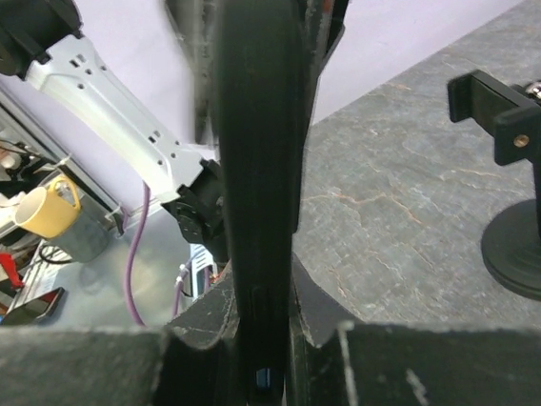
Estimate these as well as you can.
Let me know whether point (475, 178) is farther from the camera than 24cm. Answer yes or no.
Yes.
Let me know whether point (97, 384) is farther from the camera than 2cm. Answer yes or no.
Yes.
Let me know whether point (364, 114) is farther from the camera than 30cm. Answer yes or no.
Yes.
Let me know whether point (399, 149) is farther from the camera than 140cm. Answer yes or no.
No.
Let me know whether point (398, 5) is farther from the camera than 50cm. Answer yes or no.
Yes.
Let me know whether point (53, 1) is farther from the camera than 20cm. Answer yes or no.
Yes.
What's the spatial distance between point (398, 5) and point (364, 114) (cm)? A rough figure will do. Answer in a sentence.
Going straight from point (398, 5) to point (364, 114) covers 24cm.
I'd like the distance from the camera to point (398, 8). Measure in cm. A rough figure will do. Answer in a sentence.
From the look of it, point (398, 8) is 71cm from the camera.
